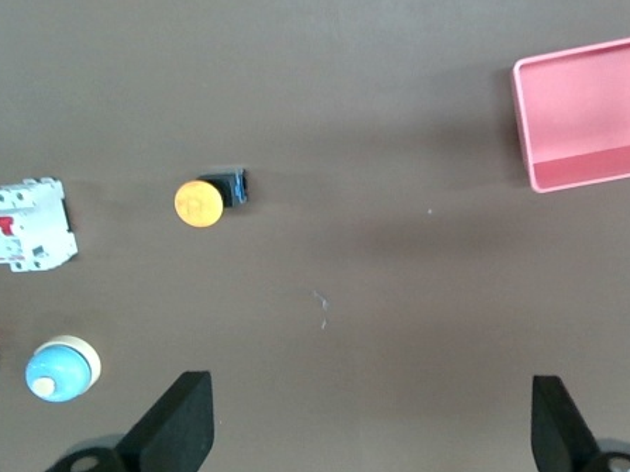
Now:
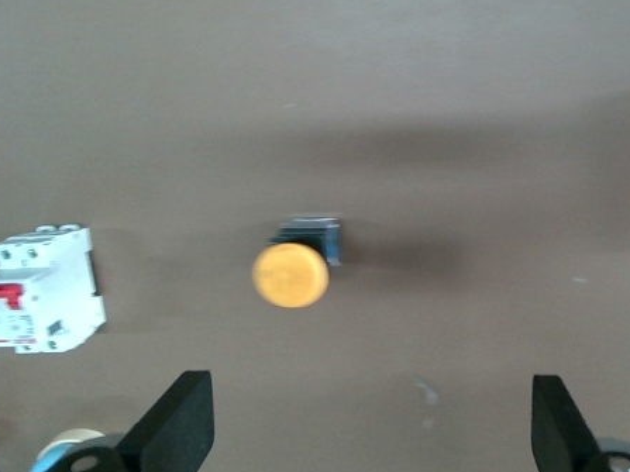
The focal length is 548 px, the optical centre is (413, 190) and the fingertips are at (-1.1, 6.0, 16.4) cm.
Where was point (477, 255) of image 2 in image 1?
[349, 193]
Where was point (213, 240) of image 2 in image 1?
[153, 187]
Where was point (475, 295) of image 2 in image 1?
[350, 223]
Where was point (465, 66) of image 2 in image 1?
[330, 52]
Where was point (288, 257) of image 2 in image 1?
[197, 190]
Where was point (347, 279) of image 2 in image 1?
[252, 212]
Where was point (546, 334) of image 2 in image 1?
[405, 253]
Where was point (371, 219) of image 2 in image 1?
[268, 167]
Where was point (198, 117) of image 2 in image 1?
[138, 95]
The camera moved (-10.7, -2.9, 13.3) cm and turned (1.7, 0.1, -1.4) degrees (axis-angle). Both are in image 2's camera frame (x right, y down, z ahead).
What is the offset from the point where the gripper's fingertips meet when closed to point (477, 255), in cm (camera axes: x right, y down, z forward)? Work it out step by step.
Same point in image 1: (349, 193)
Lens distortion: small
Without the rotation = (349, 193) rotated by (-1.7, -0.1, 1.4) degrees = (348, 208)
Parallax in x = 348 - 477 = -129 px
Pixels from centre = 348 - 413 = -65 px
Depth = (focal length × move right - pixels from centre × move ahead) / parallax = (548 × (-10.7) - (-65) × 13.3) / (-129) = (-5863.6 - (-864.5)) / (-129) = -4999.1 / (-129) = 38.8 cm
Right of the camera = (x - centre x) × depth / focal length = (477 - 413) × 38.8 / 548 = 4.5 cm
Down from the camera = (y - centre y) × depth / focal length = (255 - 190) × 38.8 / 548 = 4.6 cm
From the fingertips = (right, down, depth) - fingertips = (4.5, 4.6, 38.8) - (-1.1, 6.0, 16.4) = (5.6, -1.4, 22.4) cm
Is that point where the fingertips would close? no
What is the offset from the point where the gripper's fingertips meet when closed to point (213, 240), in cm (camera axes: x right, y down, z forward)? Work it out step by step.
Same point in image 1: (153, 187)
Lens distortion: small
Without the rotation = (153, 187) rotated by (-1.7, -0.1, 1.4) degrees = (152, 197)
Parallax in x = 152 - 213 = -61 px
Pixels from centre = 152 - 413 = -261 px
Depth = (focal length × move right - pixels from centre × move ahead) / parallax = (548 × (-10.7) - (-261) × 13.3) / (-61) = (-5863.6 - (-3471.3)) / (-61) = -2392.3 / (-61) = 39.2 cm
Right of the camera = (x - centre x) × depth / focal length = (213 - 413) × 39.2 / 548 = -14.3 cm
Down from the camera = (y - centre y) × depth / focal length = (240 - 190) × 39.2 / 548 = 3.6 cm
From the fingertips = (right, down, depth) - fingertips = (-14.3, 3.6, 39.2) - (-1.1, 6.0, 16.4) = (-13.2, -2.4, 22.8) cm
Is that point where the fingertips would close? no
